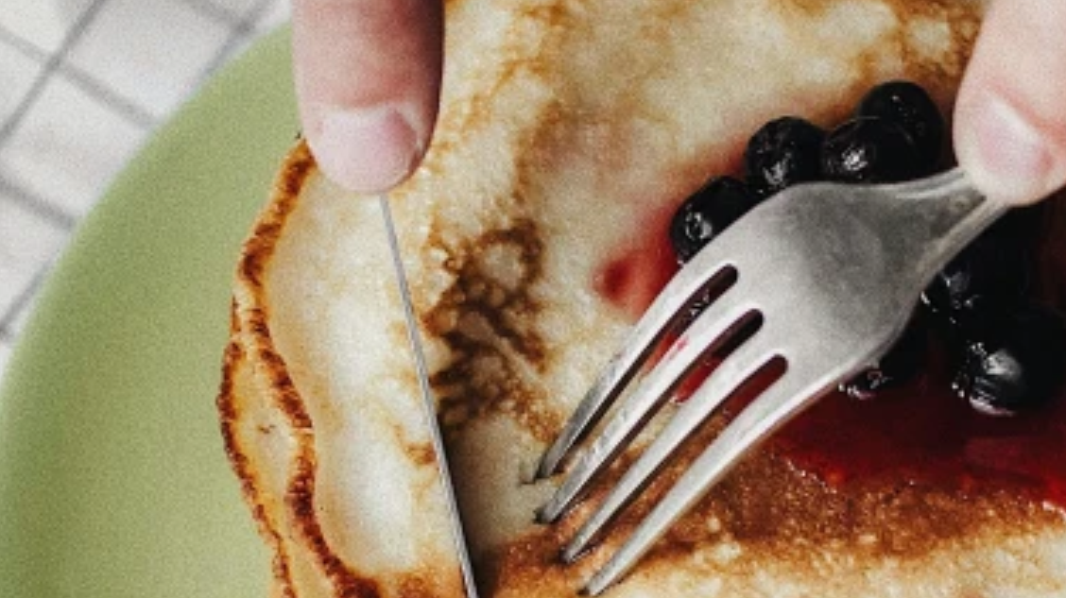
What's the minimum gripper opening that fits around the berry cluster @ (956, 299)? In m, please. Format: JSON
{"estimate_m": 0.037}
What is the true length of the berry cluster @ (956, 299), not its size in pixels? In m, please. Format: JSON
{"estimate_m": 0.054}
